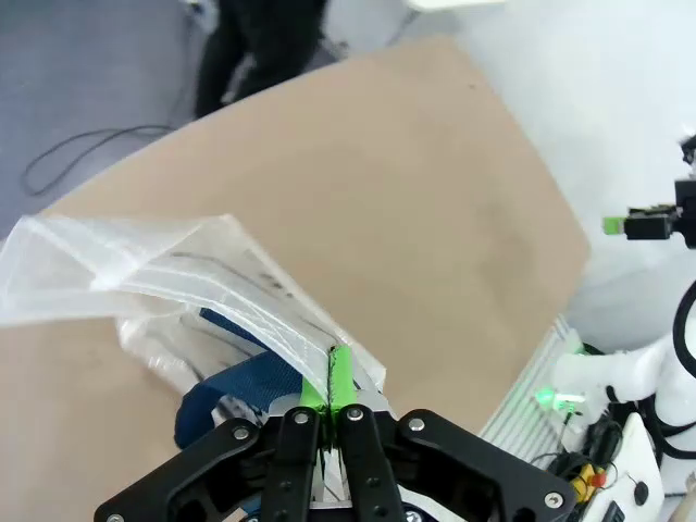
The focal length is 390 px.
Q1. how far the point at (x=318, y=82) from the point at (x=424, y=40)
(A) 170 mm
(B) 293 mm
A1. (B)

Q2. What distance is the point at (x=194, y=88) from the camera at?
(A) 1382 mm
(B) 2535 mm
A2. (A)

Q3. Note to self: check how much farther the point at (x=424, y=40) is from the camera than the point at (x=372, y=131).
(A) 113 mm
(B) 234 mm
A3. (A)

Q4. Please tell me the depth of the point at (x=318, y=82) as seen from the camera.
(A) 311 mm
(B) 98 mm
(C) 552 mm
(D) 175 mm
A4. (C)

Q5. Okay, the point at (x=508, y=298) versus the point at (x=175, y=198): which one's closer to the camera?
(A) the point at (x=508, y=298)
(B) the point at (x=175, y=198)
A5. (B)

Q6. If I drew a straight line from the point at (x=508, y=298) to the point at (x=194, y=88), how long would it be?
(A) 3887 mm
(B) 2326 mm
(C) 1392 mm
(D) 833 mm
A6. (C)

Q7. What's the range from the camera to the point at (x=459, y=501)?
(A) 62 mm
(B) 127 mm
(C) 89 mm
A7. (C)

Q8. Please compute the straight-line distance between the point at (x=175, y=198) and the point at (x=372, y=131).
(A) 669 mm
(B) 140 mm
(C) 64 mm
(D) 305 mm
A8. (D)

